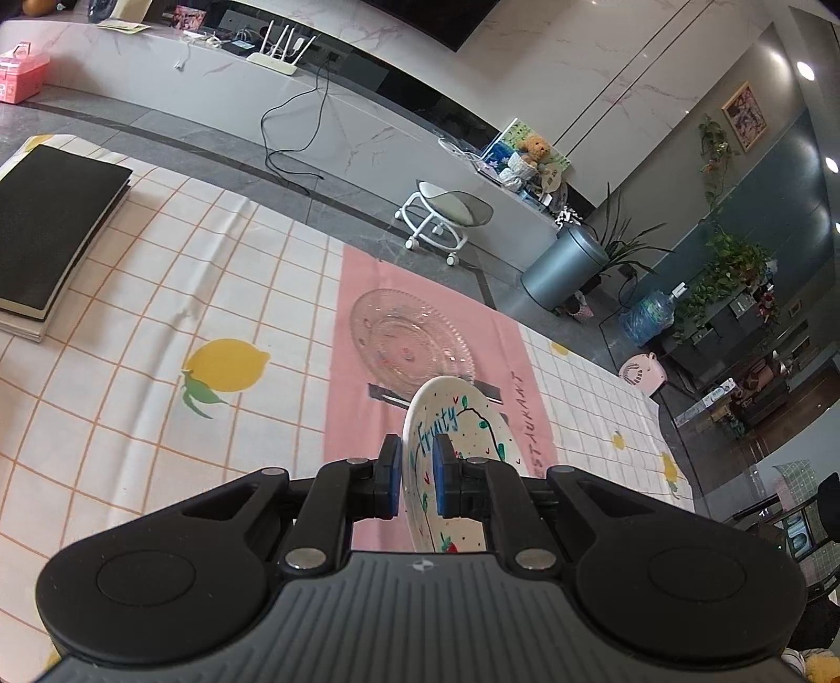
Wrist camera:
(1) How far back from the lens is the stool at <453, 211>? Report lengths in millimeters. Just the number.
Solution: 1294
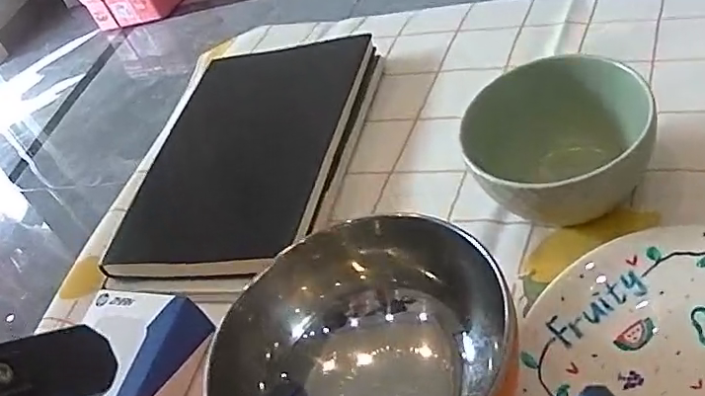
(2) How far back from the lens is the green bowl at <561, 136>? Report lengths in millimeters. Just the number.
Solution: 381
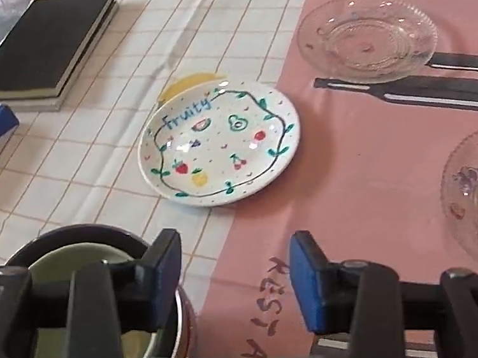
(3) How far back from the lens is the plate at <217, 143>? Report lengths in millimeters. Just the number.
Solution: 417
